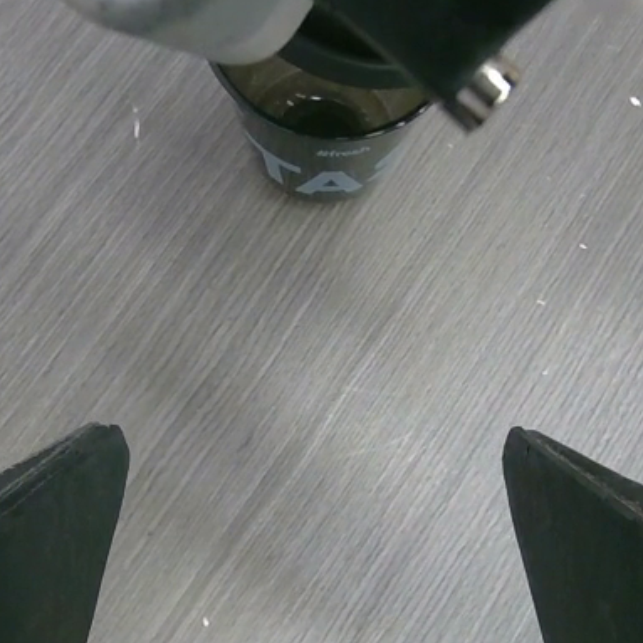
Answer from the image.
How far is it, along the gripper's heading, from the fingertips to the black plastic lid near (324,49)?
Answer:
about 9.8 cm
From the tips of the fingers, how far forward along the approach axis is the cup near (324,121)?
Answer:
about 11.2 cm
